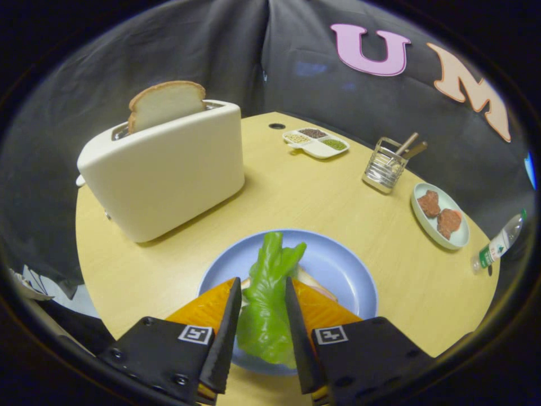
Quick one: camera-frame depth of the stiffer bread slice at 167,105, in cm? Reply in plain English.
The range from the camera to the stiffer bread slice at 167,105 is 14.6 centimetres.
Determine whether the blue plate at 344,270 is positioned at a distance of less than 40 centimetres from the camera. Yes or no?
yes
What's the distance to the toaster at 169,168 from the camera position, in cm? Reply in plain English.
In this image, the depth of the toaster at 169,168 is roughly 18.5 centimetres.
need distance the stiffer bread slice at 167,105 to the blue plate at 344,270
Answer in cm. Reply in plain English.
The distance of the stiffer bread slice at 167,105 from the blue plate at 344,270 is about 30.8 centimetres.
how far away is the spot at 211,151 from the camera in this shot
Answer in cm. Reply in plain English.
The camera is separated from the spot at 211,151 by 21.4 centimetres.
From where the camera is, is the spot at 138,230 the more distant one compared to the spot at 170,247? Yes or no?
no
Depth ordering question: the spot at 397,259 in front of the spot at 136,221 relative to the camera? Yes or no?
no
